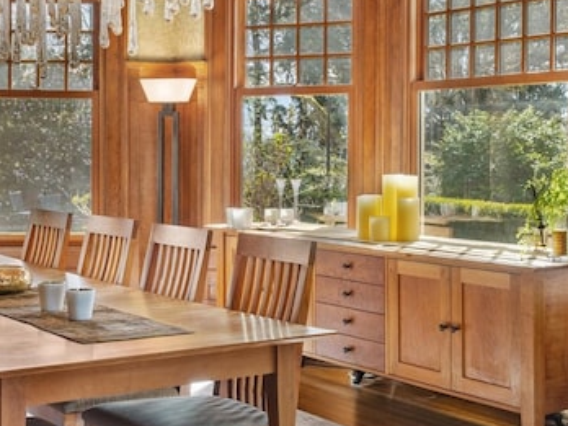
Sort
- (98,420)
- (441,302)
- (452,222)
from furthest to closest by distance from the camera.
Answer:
(452,222)
(441,302)
(98,420)

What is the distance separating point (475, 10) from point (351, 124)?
3.28 ft

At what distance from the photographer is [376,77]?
578 cm

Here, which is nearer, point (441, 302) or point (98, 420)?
point (98, 420)

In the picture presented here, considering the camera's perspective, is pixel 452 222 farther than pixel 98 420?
Yes

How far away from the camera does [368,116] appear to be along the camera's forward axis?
5.82 meters

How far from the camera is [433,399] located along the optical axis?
5.25m

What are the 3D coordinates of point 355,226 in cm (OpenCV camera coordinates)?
(41, 8, 592)

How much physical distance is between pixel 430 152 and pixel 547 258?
4.73ft

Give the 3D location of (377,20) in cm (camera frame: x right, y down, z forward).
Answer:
(54, -110, 575)

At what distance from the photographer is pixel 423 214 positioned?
5.68 m

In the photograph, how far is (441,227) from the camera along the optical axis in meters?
5.55

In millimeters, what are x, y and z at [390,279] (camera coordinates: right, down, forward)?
(507, 317, 4853)

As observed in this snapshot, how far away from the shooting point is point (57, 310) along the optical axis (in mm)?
3287

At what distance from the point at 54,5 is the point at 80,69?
3174 mm

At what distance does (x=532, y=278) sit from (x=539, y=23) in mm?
1616

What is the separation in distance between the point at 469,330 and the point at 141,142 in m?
2.78

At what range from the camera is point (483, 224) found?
532 centimetres

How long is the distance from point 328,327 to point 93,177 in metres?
2.04

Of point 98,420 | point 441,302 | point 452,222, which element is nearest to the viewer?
point 98,420

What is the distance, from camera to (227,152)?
6293 millimetres

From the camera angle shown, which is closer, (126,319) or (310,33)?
(126,319)

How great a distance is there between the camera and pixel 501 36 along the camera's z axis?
5.23 metres
